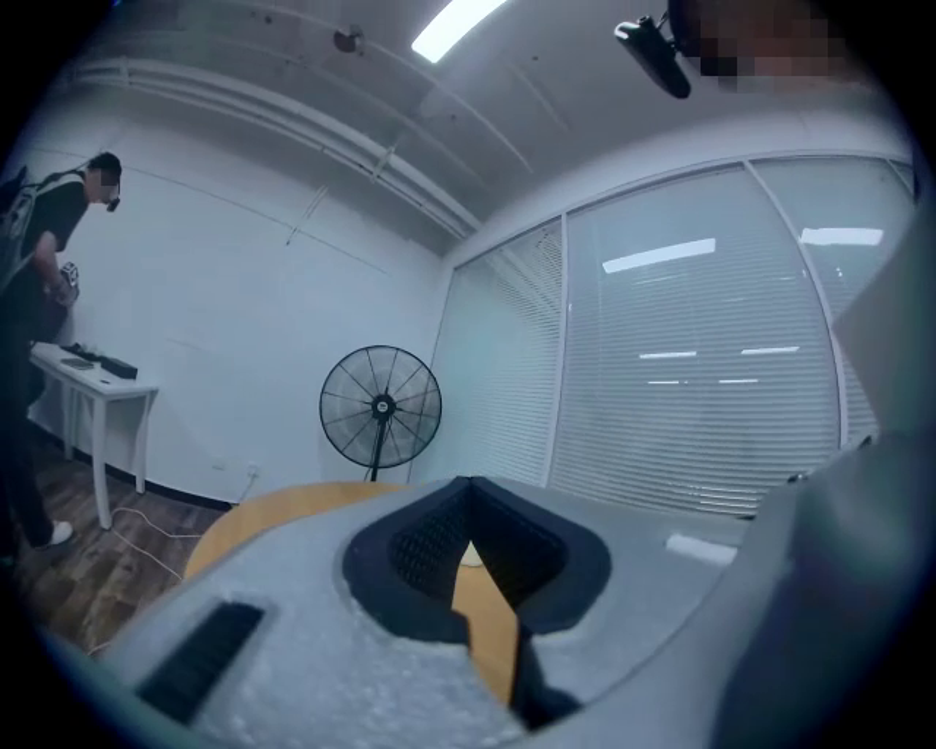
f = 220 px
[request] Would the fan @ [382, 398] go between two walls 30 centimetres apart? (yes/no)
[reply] No
